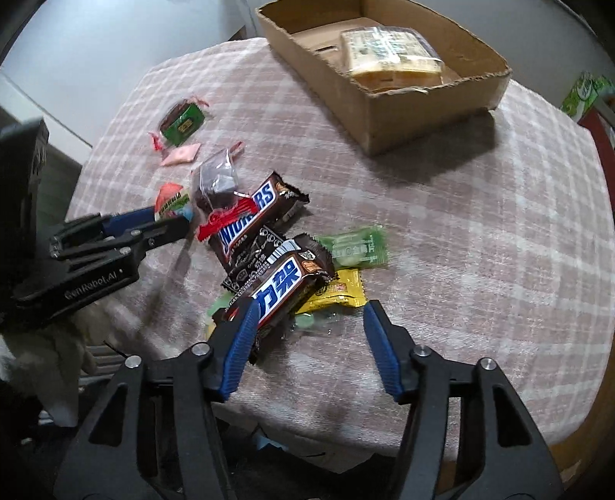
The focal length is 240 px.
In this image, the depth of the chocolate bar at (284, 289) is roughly 129 millimeters.
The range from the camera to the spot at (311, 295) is 137 millimeters.
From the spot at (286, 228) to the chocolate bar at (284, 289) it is 51 millimeters.
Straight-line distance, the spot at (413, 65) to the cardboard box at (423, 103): 59 millimeters.
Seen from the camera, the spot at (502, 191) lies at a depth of 142 millimeters.
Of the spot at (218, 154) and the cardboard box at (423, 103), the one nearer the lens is the cardboard box at (423, 103).
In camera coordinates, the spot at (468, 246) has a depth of 139 millimeters.
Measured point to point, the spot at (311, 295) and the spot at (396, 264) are 59 millimeters apart.
